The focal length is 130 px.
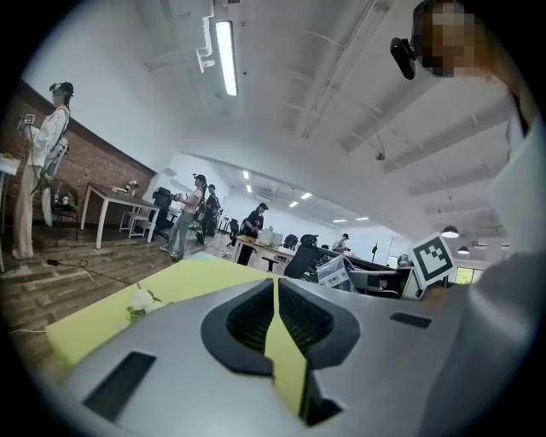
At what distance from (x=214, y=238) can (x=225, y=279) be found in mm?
4800

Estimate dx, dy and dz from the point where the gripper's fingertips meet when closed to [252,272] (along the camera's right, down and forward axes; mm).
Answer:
(-136, 276, 620)

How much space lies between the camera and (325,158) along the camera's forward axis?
2832 millimetres

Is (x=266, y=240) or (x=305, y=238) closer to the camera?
(x=305, y=238)

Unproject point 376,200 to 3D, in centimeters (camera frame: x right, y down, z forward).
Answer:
(283.3, -48.3, 297.7)

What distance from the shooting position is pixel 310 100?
71.55 inches

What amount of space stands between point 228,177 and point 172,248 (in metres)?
3.99

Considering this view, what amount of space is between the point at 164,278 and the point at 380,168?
4.66 m

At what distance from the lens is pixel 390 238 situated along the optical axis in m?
4.20

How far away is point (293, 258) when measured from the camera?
5.587 feet

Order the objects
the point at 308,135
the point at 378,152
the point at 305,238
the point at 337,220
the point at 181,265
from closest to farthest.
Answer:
the point at 181,265
the point at 305,238
the point at 378,152
the point at 308,135
the point at 337,220

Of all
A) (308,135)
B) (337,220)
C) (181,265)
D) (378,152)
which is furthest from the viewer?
(337,220)

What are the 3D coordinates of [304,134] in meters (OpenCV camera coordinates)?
(0.734, -1.944, 2.658)

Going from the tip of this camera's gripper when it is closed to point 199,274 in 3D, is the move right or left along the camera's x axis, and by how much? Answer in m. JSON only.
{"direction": "left", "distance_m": 0.323}

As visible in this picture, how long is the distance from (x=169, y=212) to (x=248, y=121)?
9.787 ft

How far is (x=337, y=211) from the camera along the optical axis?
509.0 cm

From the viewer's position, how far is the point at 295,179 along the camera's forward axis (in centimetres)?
273.1

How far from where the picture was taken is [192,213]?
7.064 feet

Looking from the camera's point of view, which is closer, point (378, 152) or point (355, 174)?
point (378, 152)

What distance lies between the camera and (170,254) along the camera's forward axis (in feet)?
6.43

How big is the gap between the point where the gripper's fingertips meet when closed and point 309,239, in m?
1.47

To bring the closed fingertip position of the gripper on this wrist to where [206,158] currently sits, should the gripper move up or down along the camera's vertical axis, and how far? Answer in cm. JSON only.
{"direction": "up", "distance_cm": 142.6}

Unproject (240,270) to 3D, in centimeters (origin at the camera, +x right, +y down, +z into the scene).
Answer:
(-19.3, 30.4, 70.3)

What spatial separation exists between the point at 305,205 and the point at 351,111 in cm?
379.7

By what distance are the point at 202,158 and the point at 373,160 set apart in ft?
14.80

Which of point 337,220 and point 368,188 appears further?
point 337,220

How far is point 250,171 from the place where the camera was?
2707 mm
